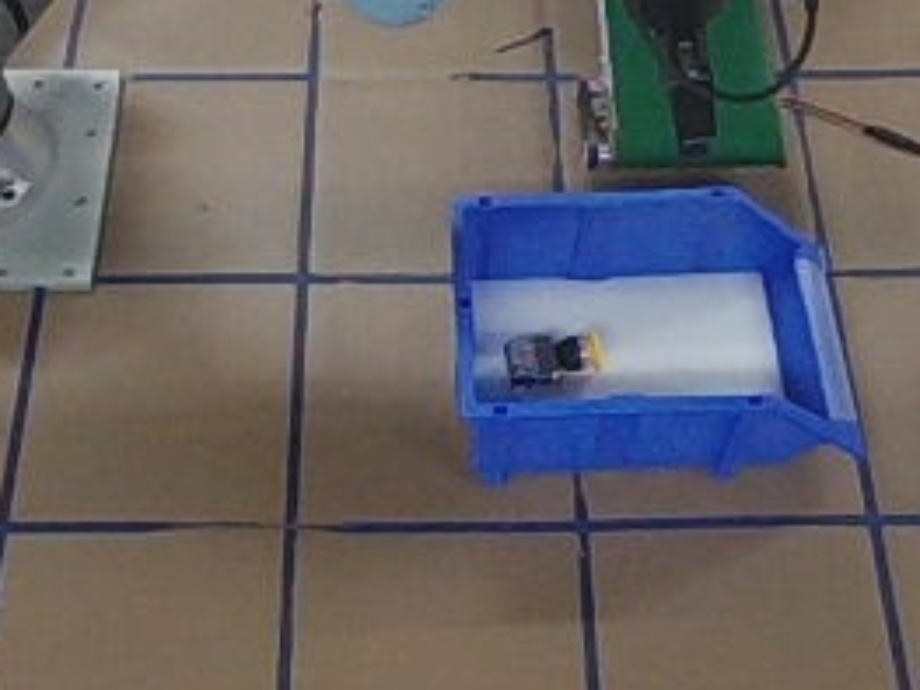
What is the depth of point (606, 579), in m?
1.035
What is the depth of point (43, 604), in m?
1.031
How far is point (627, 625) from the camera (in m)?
1.018
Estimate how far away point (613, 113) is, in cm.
118.2
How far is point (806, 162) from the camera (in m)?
1.236
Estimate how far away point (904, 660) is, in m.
1.002
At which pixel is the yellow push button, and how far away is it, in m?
(529, 359), 1.073 m
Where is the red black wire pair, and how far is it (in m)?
(865, 127), 1.263 m
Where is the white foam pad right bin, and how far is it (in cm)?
(666, 337), 109.8 cm
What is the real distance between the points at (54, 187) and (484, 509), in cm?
51.2
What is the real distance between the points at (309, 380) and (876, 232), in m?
0.539
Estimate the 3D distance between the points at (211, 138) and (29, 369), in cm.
29.2
